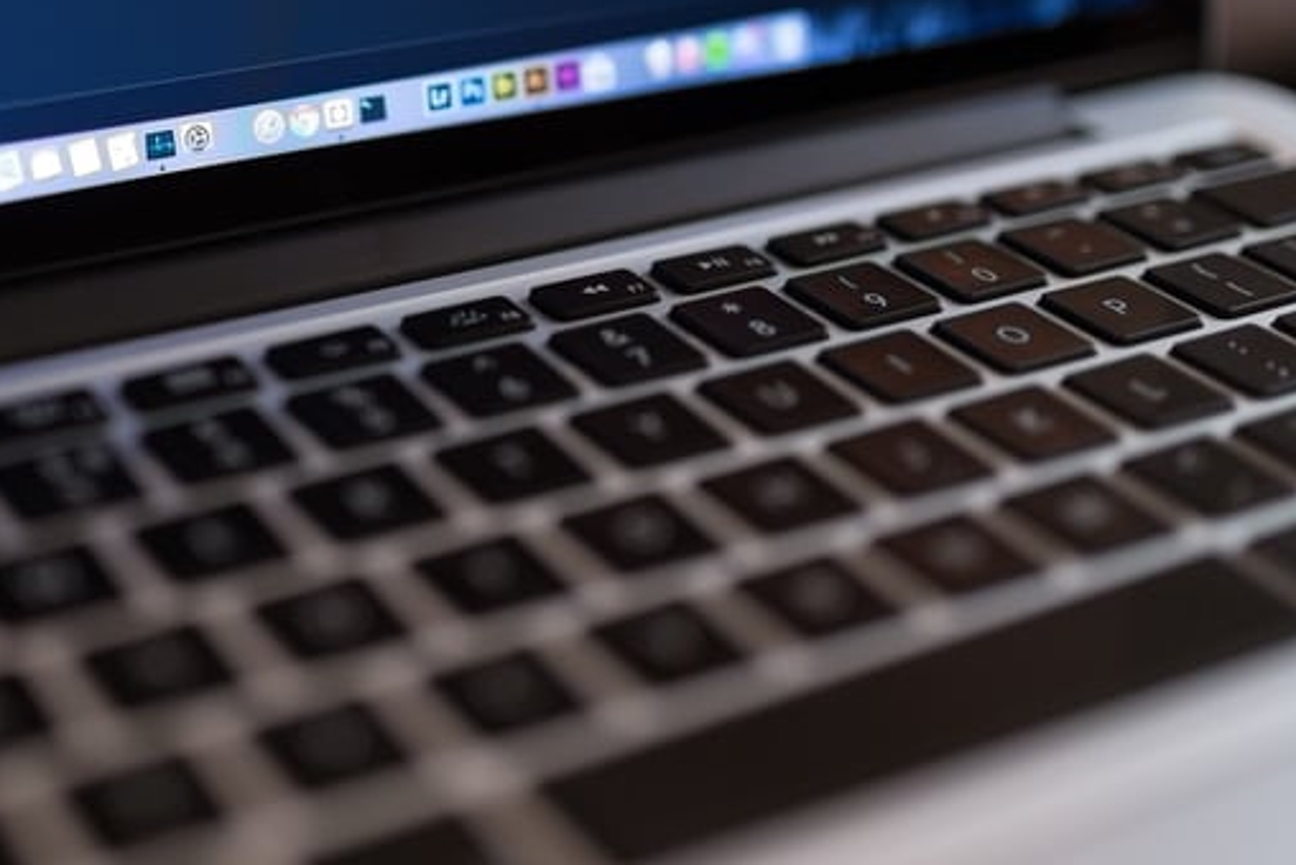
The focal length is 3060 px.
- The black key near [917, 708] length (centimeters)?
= 8.5
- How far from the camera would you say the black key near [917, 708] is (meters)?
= 0.349
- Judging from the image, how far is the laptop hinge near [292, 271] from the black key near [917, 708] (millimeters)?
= 120
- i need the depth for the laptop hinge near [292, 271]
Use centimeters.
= 43.2
